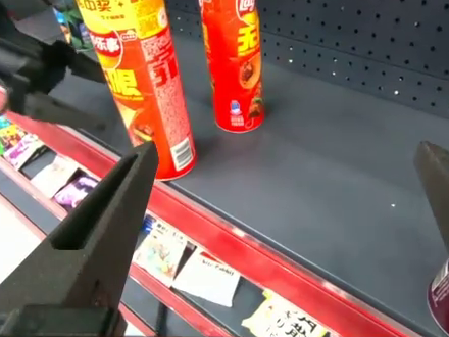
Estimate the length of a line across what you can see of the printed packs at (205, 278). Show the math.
Actual size ≈ 12.5 cm
Endpoints: (184, 266), (233, 296)
Apparent size = sqrt((233 - 184)^2 + (296 - 266)^2) = 57 px
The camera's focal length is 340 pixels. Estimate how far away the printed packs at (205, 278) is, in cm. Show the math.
Distance = focal length * actual size / apparent size = 340 * 12.5 / 57 = 74.6 cm
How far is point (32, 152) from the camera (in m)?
0.980
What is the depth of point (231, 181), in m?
0.369
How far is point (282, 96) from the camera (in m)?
0.492
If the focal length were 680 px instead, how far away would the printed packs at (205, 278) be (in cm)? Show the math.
Distance = focal length * actual size / apparent size = 680 * 12.5 / 57 = 149.1 cm
